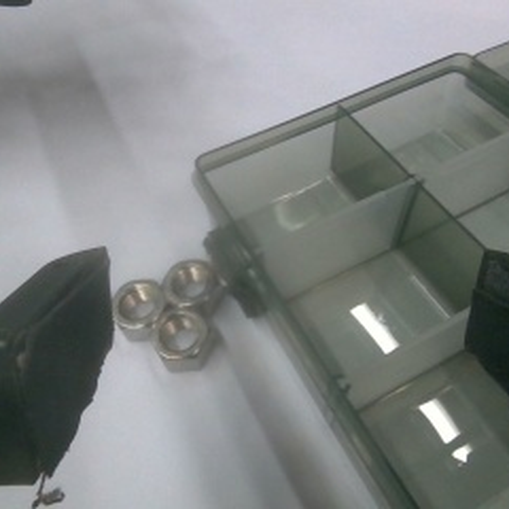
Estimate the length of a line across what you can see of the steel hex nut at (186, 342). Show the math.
Physical size ≈ 2.2 cm
Edge pixels: (186, 310), (186, 370)
Size in pixels = 370 - 310 = 60 px
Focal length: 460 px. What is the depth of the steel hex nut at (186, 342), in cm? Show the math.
Distance from the camera = focal length × physical size / size in pixels = 460 × 2.2 / 60 = 16.9 cm
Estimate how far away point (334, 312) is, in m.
0.177
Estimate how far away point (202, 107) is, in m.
0.256
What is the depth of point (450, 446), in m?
0.147
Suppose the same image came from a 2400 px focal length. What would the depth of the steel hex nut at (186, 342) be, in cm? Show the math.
Distance from the camera = focal length × physical size / size in pixels = 2400 × 2.2 / 60 = 88.0 cm
